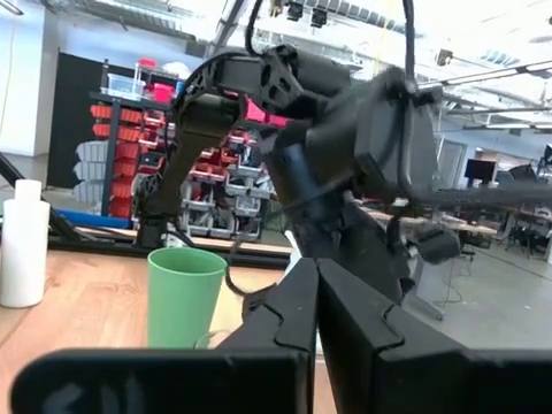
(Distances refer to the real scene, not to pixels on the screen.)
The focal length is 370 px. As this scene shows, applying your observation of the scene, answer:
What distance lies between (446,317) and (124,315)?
108.59 inches

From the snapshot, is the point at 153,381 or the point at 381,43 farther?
the point at 381,43

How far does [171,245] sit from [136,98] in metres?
1.879

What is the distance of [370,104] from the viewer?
0.227 meters

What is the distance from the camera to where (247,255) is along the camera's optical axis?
0.814 m

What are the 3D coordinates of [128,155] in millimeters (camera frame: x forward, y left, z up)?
(2393, 942, 326)

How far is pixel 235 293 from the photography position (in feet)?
2.121

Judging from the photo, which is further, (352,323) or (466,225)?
(466,225)

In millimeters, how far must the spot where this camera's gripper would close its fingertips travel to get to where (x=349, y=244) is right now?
170

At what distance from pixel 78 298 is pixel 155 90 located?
2.027 metres

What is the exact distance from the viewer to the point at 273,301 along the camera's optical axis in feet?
0.249

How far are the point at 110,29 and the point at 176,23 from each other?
2.607 feet

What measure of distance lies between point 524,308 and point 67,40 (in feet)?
17.675

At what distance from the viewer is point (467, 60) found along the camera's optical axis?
14.705ft

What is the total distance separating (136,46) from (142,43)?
0.081 meters

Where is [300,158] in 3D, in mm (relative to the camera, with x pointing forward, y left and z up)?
(275, -18, 36)

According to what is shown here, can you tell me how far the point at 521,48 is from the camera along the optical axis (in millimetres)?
4095

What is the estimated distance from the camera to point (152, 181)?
27.40 inches

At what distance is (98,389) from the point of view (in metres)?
0.036

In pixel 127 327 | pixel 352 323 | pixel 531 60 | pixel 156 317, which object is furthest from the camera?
pixel 531 60

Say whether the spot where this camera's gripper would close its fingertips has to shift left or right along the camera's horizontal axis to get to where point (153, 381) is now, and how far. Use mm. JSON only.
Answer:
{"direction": "left", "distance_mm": 23}

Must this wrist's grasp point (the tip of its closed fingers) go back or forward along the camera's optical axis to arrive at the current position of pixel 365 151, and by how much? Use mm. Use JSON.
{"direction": "forward", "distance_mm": 105}

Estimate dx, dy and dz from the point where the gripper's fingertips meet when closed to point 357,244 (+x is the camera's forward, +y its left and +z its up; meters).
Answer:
(0.161, -0.047, -0.008)

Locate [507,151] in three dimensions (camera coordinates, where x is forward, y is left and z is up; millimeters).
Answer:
(5118, -3191, 767)

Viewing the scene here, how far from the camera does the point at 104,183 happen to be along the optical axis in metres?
2.393

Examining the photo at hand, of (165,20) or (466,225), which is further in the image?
(165,20)

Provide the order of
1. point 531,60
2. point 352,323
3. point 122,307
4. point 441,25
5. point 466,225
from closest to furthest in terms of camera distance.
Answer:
point 352,323 < point 122,307 < point 466,225 < point 441,25 < point 531,60
